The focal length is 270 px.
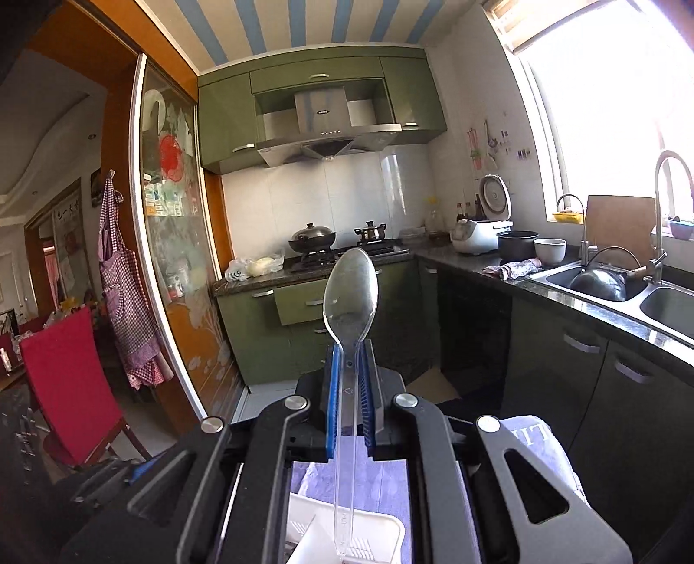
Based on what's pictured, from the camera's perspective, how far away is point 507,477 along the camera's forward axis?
0.044 metres

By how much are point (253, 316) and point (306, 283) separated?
0.412 m

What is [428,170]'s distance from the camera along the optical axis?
2031 mm

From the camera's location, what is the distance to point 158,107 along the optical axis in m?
0.942

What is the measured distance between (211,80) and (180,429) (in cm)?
231.7

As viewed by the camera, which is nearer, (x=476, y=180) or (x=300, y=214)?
(x=476, y=180)

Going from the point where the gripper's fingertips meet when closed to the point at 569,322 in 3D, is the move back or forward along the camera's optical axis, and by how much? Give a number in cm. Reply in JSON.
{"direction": "forward", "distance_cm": 35.9}

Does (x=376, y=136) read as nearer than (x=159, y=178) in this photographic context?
No

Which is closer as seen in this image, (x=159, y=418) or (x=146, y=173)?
(x=146, y=173)

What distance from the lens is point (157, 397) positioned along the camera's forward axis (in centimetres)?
108.6

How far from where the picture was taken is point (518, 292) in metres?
0.698

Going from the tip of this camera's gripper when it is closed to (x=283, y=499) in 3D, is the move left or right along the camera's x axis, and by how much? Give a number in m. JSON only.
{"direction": "left", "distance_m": 0.016}

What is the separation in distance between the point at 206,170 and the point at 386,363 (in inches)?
73.44

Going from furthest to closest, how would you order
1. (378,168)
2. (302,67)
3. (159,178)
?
(378,168)
(302,67)
(159,178)

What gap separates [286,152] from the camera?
1601 mm

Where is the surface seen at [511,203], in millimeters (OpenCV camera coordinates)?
(964, -478, 1277)

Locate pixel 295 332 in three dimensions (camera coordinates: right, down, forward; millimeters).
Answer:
(-308, 282, 1617)

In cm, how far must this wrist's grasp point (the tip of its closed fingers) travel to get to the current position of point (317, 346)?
158.0

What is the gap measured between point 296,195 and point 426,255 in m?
1.114

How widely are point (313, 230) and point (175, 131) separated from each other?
1126 mm

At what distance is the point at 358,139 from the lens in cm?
159.5

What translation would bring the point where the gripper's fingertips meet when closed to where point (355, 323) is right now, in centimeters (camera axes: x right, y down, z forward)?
(0.4, -1.7, 0.8)

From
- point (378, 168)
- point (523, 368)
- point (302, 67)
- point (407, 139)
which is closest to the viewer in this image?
point (523, 368)

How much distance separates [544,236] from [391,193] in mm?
1266

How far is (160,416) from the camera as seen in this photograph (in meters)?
1.457

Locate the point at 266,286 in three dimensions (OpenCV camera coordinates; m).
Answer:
(-0.459, 0.004, 1.529)

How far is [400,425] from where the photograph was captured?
7.2 centimetres
